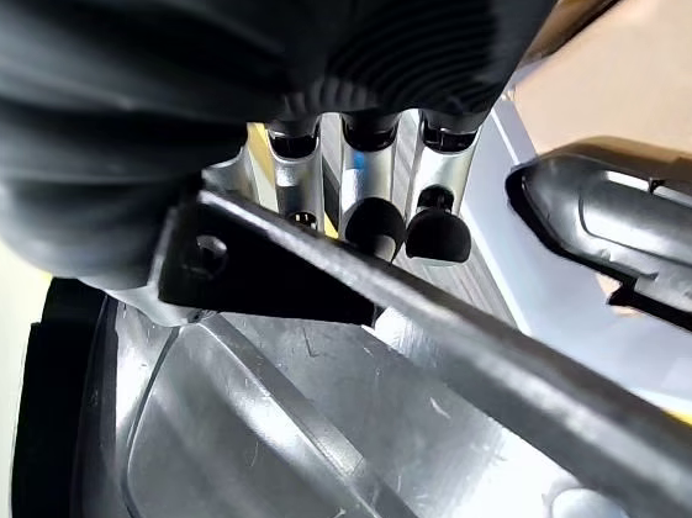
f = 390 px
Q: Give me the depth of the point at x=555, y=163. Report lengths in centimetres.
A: Around 42.7 cm.
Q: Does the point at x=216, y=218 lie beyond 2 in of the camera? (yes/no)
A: yes
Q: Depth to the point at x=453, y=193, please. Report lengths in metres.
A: 0.132 m from the camera.
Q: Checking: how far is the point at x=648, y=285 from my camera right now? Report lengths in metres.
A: The depth is 0.396 m.
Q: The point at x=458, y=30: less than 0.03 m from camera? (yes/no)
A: no
